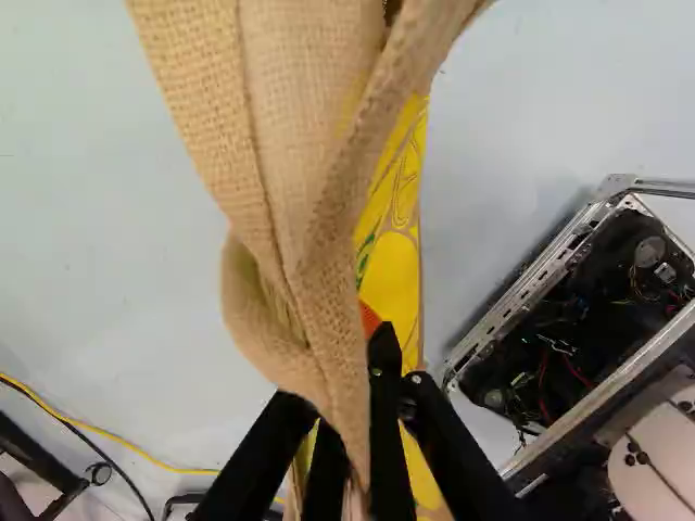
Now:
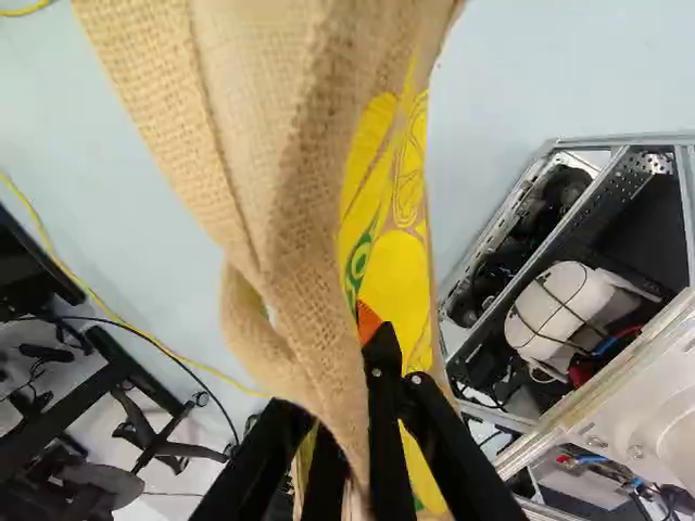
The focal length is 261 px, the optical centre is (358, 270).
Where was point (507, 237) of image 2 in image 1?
[548, 296]
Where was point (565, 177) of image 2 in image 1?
[639, 228]
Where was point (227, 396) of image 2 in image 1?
[137, 470]
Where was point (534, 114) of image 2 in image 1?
[595, 141]
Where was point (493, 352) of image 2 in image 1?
[568, 493]
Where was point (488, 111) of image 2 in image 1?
[540, 127]
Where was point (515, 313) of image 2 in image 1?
[644, 462]
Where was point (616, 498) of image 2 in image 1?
out of view
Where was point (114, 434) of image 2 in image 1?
out of view
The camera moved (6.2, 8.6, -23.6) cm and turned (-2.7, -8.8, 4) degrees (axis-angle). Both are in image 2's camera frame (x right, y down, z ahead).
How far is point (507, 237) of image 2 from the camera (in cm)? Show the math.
Match in image 1: (548, 296)
Lens distortion: small
Without the rotation = (548, 296) rotated by (2.7, 8.8, -4) degrees = (618, 270)
Parallax in x = 618 - 507 = 111 px
Pixels from centre = 618 - 358 = 260 px
Depth = (focal length · move right - pixels from centre · move ahead) / parallax = (261 · 6.2 - 260 · (-23.6)) / 111 = (1618.2 - (-6136)) / 111 = 7754.2 / 111 = 69.9 cm
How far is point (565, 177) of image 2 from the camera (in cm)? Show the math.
Match in image 1: (639, 228)
Lens distortion: too large to triangulate
Depth ≈ 58.7 cm
